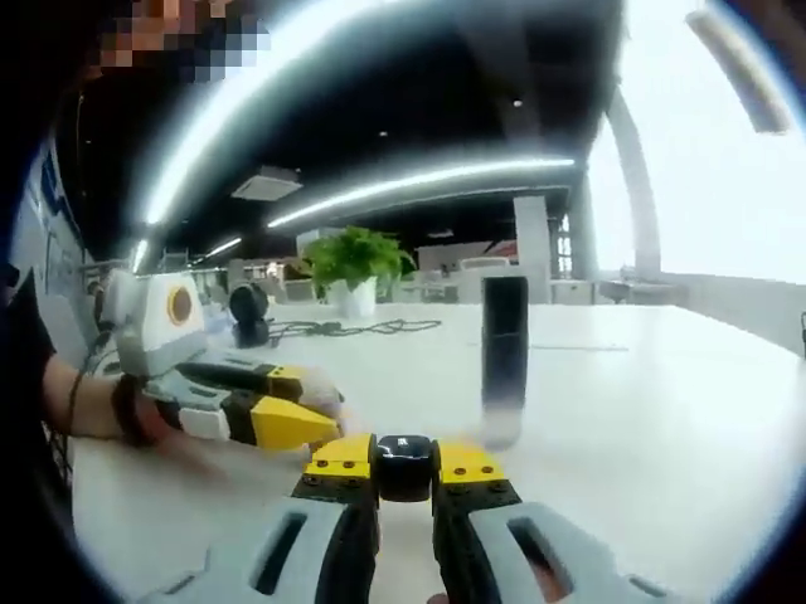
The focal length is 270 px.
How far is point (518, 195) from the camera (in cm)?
427.2
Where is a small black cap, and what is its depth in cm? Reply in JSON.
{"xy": [404, 461], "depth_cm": 9.2}
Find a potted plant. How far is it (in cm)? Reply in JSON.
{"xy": [354, 267], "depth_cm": 85.2}
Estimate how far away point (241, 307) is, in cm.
49.9
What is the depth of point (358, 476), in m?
0.072
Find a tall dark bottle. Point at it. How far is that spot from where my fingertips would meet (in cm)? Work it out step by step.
Where the fingertips would meet: at (438, 419), depth: about 12.8 cm
Tall dark bottle: at (504, 340), depth: about 16.8 cm
Forward = object depth - fingertip depth = 16.8 - 12.8 = 4.0 cm
Right of the fingertips: about 4.7 cm
Down from the fingertips: about -3.6 cm
Distance = sqrt(forward^2 + right^2 + down^2) = sqrt(4.0^2 + 4.7^2 + (-3.6)^2) = 7.1 cm
